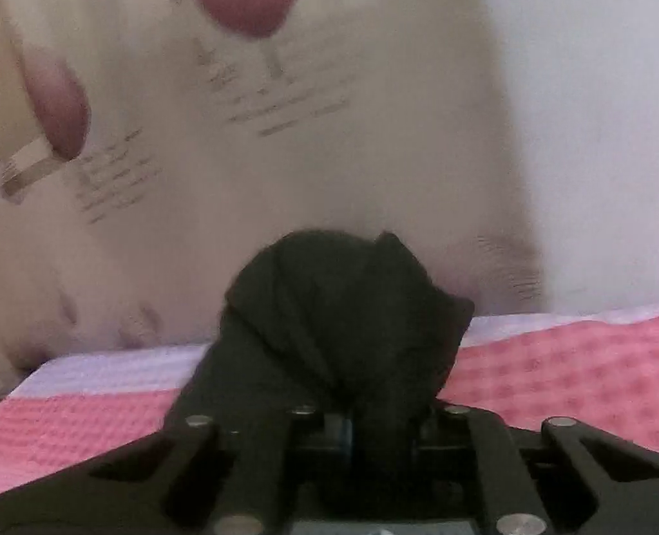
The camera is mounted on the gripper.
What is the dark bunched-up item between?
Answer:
The gripper's jaws
How much distance separates the camera from the spot at 515,99? I need it in inches.
Answer:
From the look of it, the spot at 515,99 is 13.6 in from the camera.
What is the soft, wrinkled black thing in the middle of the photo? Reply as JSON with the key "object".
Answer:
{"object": "black cloth"}
Would you say the flowered curtain seen at 84,100 or the spot at 600,362 is farther from the camera?
Answer:
Between the flowered curtain seen at 84,100 and the spot at 600,362, the one lying at greater depth is the flowered curtain seen at 84,100.
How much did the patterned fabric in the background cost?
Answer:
The photo can't show that.
